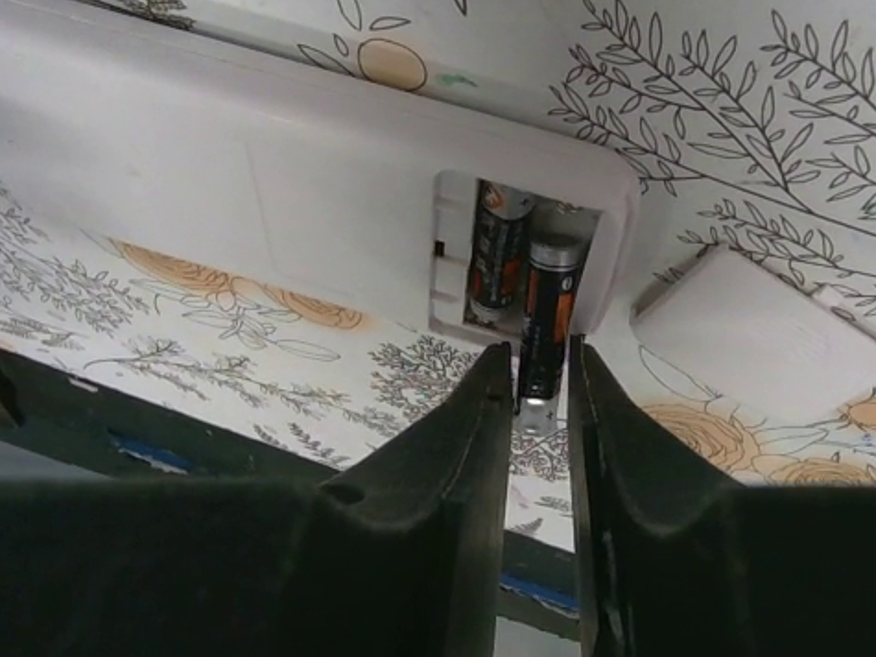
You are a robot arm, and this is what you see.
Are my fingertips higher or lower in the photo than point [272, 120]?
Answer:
lower
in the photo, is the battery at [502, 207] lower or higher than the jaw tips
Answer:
higher
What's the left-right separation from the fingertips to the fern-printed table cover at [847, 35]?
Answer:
1.8 in to the right
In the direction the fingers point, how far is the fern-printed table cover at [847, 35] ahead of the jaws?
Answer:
0.4 in
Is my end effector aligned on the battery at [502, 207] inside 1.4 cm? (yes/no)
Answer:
no
